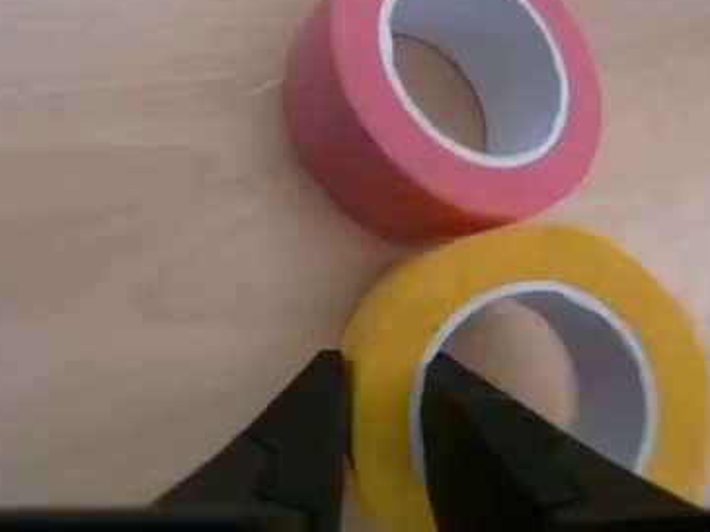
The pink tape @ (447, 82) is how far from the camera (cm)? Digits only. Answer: 14.3
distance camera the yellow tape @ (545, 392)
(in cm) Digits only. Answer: 13.8
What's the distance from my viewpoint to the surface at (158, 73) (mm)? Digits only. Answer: 115
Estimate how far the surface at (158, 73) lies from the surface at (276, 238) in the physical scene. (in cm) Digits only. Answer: 3.7
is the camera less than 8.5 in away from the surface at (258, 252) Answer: yes
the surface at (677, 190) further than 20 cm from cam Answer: no
